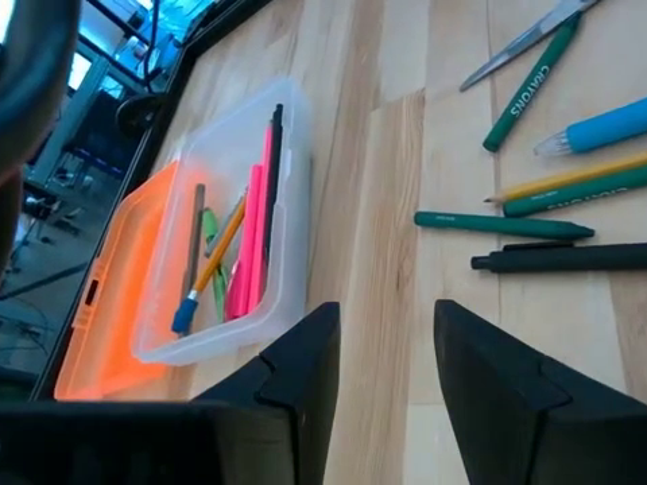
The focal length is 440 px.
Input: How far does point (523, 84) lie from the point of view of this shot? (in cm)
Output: 22.6 centimetres
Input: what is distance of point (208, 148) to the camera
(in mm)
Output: 416 millimetres
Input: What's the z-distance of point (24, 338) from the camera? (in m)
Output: 2.783 metres
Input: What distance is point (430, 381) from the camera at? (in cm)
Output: 19.2 centimetres
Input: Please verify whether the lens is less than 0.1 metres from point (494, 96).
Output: No
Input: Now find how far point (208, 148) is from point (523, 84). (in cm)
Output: 28.6 centimetres
